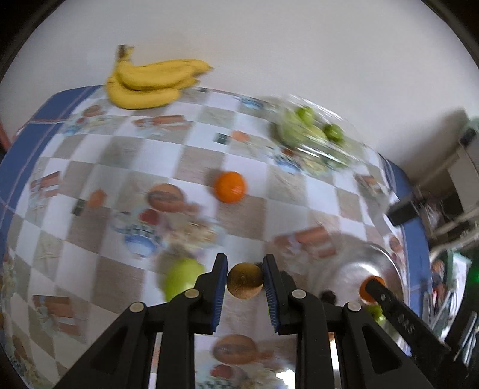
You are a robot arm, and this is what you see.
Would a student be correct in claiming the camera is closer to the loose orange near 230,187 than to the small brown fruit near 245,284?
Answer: No.
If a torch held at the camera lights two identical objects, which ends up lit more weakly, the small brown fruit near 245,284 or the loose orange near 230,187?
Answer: The loose orange.
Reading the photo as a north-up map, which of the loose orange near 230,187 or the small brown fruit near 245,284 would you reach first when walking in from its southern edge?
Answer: The small brown fruit.
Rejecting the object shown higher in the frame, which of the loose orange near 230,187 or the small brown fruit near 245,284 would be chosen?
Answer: The small brown fruit.
